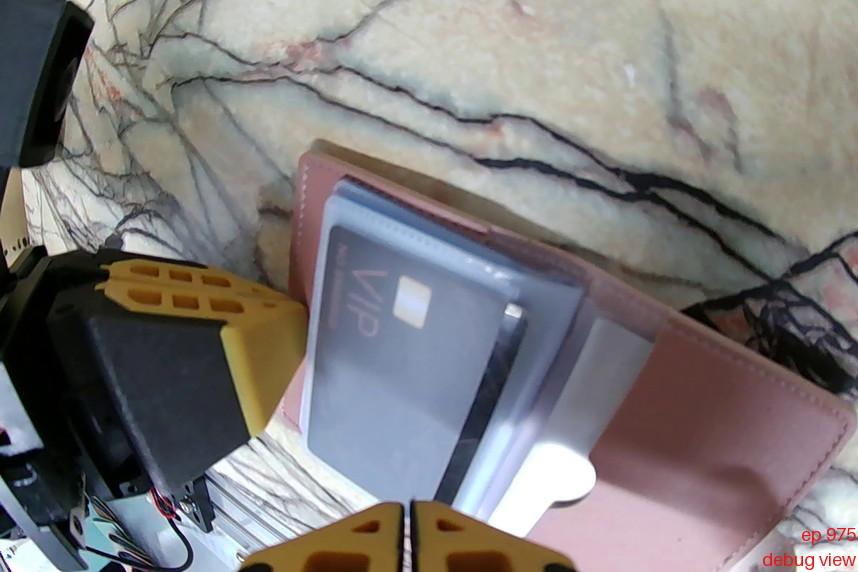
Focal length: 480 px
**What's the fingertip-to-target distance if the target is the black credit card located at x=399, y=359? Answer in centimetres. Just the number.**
3.4

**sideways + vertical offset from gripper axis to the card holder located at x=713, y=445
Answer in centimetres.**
right 6.3; up 0.9

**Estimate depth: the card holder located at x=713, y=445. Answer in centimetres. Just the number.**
8.1

